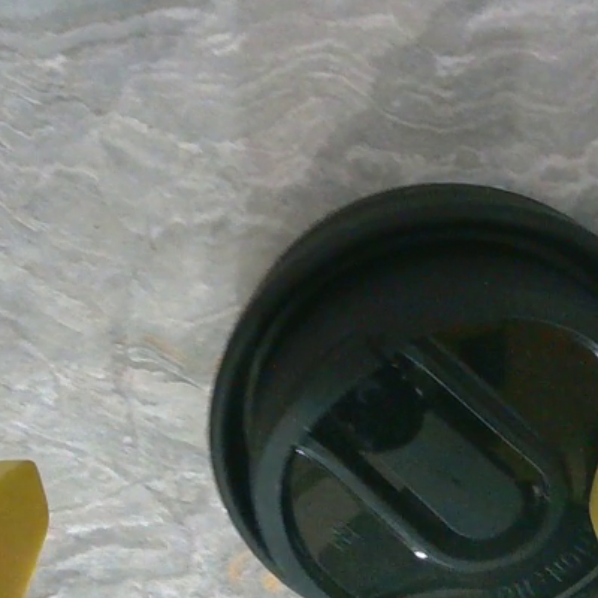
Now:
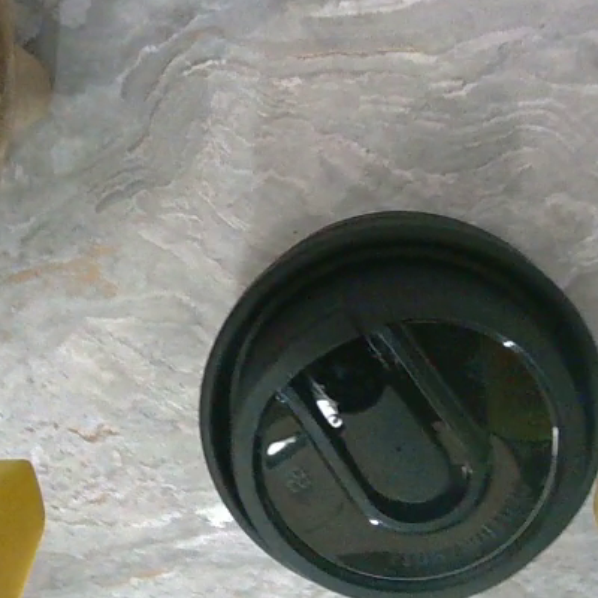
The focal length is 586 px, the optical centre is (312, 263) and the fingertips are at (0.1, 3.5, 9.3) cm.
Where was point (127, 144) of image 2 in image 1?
out of view
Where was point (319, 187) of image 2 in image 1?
[108, 174]
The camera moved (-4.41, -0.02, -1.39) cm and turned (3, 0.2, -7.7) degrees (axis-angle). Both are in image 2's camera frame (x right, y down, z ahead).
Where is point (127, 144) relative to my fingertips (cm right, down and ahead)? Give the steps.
Match in image 1: out of view, so can't triangulate
Depth by eye ≈ 15.1 cm
Right of the camera = (x − centre x) × depth / focal length = (127 − 312) × 15.1 / 586 = -4.8 cm
Down from the camera = (y − centre y) × depth / focal length = (144 − 263) × 15.1 / 586 = -3.1 cm
From the fingertips = (right, down, depth) − fingertips = (-4.8, -3.1, 15.1) − (0.1, 3.5, 9.3) = (-4.9, -6.6, 5.8) cm
If I closed now, would that point be between the fingertips? no
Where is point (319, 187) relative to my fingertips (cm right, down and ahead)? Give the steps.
Match in image 1: (108, 174)
Lens distortion: small
With the camera's turn undone = (108, 174) rotated by (-3, -0.2, 7.7) degrees = (119, 179)
Disparity in x = 119 − 319 = -200 px
Pixels from centre = 119 − 312 = -193 px
Depth = (focal length × move right − pixels from centre × move ahead) / disparity = (586 × (-4.41) − (-193) × (-1.39)) / (-200) = (-2584.26 − 268.27) / (-200) = -2852.53 / (-200) = 14.3 cm
Right of the camera = (x − centre x) × depth / focal length = (319 − 312) × 14.3 / 586 = 0.2 cm
Down from the camera = (y − centre y) × depth / focal length = (187 − 263) × 14.3 / 586 = -1.9 cm
From the fingertips = (right, down, depth) − fingertips = (0.2, -1.9, 14.3) − (0.1, 3.5, 9.3) = (0.1, -5.4, 5.0) cm
If I closed now, would that point be between the fingertips? no
